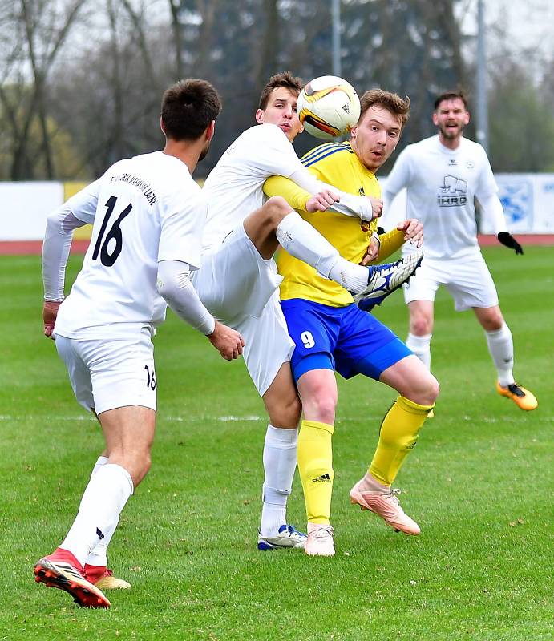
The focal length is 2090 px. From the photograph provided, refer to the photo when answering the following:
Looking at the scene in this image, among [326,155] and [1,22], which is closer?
[326,155]

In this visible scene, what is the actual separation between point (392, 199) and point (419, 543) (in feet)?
25.6

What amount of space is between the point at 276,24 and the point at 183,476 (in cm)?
6569

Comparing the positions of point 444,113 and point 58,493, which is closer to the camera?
point 58,493

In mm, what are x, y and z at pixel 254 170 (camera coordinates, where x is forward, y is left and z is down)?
(9562, 103, -688)

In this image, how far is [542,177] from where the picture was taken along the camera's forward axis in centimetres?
5437

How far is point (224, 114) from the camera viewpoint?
261 ft

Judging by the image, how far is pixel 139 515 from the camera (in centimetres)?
1082

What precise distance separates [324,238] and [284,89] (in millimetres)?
1576

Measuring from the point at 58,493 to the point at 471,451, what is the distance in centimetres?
311

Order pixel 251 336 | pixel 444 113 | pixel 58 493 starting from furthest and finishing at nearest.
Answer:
pixel 444 113
pixel 58 493
pixel 251 336

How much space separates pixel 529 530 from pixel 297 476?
3130 millimetres

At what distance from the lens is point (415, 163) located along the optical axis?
17.1m

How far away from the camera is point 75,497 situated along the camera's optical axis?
455 inches

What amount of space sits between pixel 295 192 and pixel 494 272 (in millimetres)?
30944

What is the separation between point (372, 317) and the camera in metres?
10.4

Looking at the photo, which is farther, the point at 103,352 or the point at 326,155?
the point at 326,155

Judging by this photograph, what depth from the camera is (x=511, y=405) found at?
17.0m

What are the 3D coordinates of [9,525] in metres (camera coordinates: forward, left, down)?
(10.47, 1.34, 1.03)

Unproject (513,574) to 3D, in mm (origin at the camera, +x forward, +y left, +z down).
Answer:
(8680, -983, 1054)

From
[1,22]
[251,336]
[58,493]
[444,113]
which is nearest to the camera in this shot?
[251,336]

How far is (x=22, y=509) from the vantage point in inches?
435

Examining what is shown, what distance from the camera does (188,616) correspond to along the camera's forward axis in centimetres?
776
